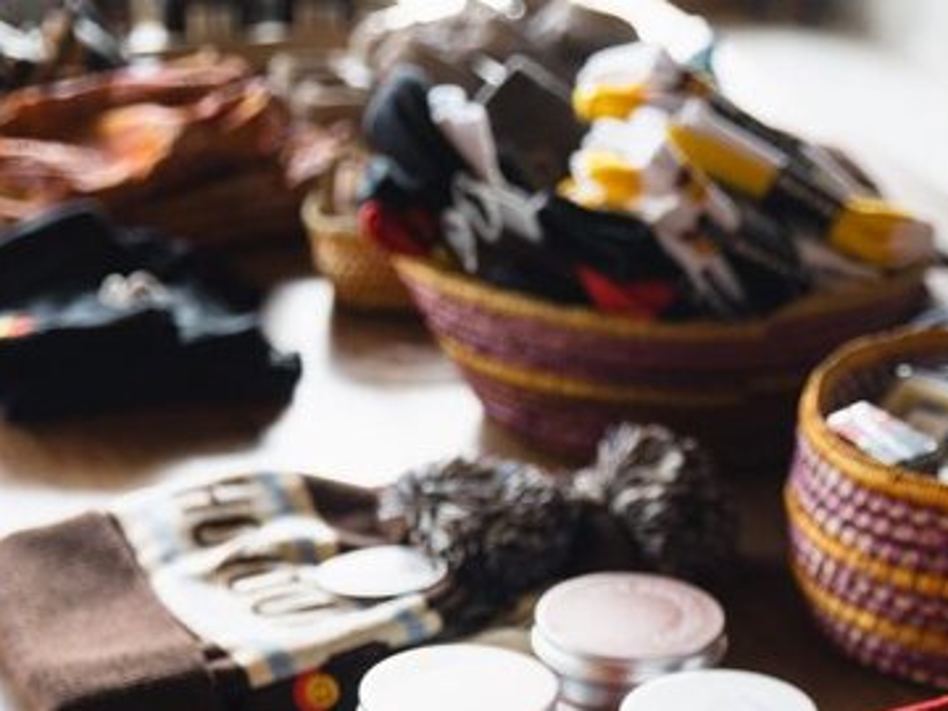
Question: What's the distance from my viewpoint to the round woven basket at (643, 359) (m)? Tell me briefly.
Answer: In this image, the depth of the round woven basket at (643, 359) is roughly 1.777 m.

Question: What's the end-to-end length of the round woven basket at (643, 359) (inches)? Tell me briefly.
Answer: At its longest, the round woven basket at (643, 359) measures roughly 9.3 in.

